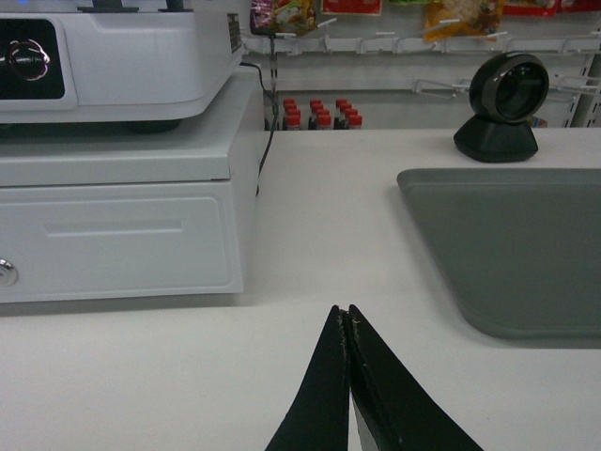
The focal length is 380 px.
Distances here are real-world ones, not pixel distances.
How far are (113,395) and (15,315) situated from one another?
0.112 meters

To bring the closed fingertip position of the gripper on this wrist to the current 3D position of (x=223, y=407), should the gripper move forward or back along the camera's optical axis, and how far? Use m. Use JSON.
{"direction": "forward", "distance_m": 0.103}

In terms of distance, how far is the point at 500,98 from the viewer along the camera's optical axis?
1.669 ft

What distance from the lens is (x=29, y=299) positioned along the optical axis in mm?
250

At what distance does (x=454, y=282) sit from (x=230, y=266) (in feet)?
0.556

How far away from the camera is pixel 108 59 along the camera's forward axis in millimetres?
196

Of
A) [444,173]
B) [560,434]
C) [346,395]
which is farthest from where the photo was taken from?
[444,173]

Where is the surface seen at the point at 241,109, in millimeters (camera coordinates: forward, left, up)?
(312, 53, 101)

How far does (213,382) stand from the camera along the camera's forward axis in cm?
21.6

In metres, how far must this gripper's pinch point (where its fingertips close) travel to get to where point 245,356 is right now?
0.150

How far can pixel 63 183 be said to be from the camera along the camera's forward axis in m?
0.214

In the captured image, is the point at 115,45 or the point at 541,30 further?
the point at 541,30

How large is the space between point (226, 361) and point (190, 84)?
0.163 meters

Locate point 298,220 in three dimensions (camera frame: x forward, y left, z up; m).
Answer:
(0.389, 0.009, 0.011)

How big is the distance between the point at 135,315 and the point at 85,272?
44mm

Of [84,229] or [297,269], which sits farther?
[297,269]

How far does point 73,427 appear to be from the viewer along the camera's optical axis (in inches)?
7.64

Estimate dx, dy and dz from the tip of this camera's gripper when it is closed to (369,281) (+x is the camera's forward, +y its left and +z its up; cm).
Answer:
(19.8, -4.1, -1.7)

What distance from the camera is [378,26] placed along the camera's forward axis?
40.84 inches

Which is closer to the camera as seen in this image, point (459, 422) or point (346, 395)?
point (346, 395)

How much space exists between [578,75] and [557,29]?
0.168m

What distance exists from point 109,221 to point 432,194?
0.332m

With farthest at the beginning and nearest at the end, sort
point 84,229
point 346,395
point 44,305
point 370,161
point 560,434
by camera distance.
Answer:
point 370,161
point 44,305
point 84,229
point 560,434
point 346,395

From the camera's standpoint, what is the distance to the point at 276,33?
100.8 cm

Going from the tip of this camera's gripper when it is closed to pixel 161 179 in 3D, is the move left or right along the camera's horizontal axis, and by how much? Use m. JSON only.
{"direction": "left", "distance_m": 0.091}

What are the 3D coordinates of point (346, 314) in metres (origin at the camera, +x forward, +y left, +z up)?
(0.093, -0.010, -0.020)

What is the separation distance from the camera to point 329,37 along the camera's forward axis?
103.7cm
